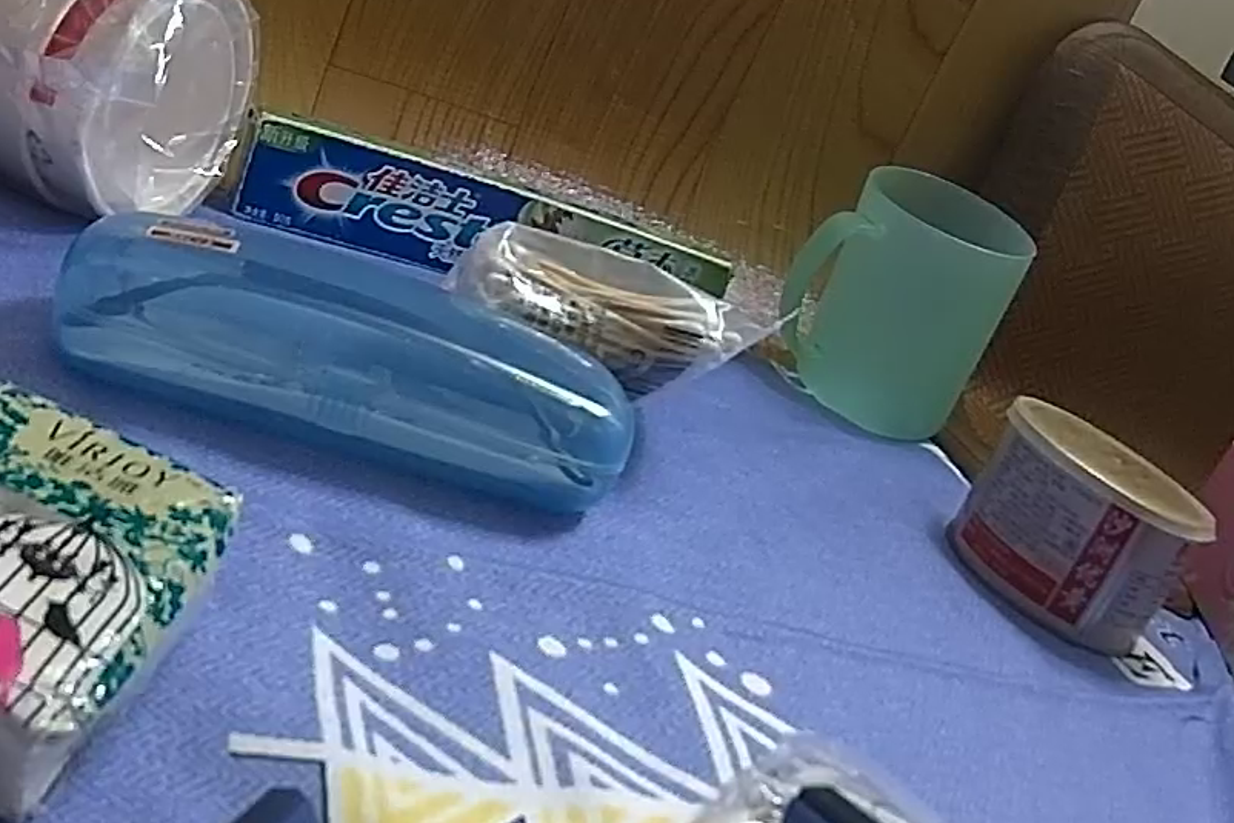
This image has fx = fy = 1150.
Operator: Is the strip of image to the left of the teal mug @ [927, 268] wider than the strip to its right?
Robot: Yes.
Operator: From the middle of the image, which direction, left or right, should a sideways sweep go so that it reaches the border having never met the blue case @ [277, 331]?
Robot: Right.
